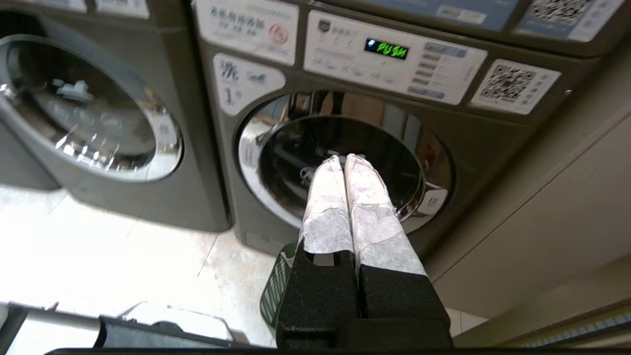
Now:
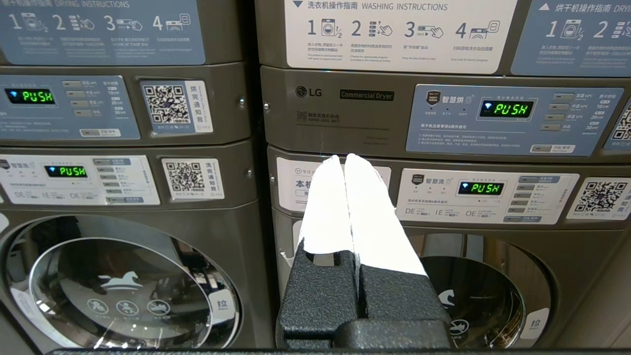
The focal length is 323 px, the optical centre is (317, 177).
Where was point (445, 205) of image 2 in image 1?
[351, 61]
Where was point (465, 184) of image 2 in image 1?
[371, 42]
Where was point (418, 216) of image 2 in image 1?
[325, 69]
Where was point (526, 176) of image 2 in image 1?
[432, 43]
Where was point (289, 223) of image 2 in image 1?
[211, 54]
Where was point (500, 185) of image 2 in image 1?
[406, 49]
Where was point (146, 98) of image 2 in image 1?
out of view
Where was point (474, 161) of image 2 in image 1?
[380, 15]
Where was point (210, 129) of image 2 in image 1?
out of view
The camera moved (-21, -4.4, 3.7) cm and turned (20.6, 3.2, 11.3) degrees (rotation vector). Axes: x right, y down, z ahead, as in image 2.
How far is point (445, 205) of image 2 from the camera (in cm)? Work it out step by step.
In image 1: (351, 61)
Lens distortion: small
Corrected for the turn = (351, 61) rotated by (-20.6, -3.2, -11.3) degrees = (320, 179)
Shift in x = 320 - 445 = -125 px
Pixels from centre = 320 - 317 = 3 px
Depth = (focal length * move right - pixels from centre * move ahead) / shift = (323 * (-21) - 3 * 3.7) / (-125) = (-6783 - 11.1) / (-125) = -6794.1 / (-125) = 54.4 cm
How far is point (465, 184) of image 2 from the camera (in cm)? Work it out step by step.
In image 1: (371, 42)
Lens distortion: small
Corrected for the turn = (371, 42) rotated by (-20.6, -3.2, -11.3) degrees = (335, 160)
Shift in x = 335 - 465 = -130 px
Pixels from centre = 335 - 317 = 18 px
Depth = (focal length * move right - pixels from centre * move ahead) / shift = (323 * (-21) - 18 * 3.7) / (-130) = (-6783 - 66.6) / (-130) = -6849.6 / (-130) = 52.7 cm
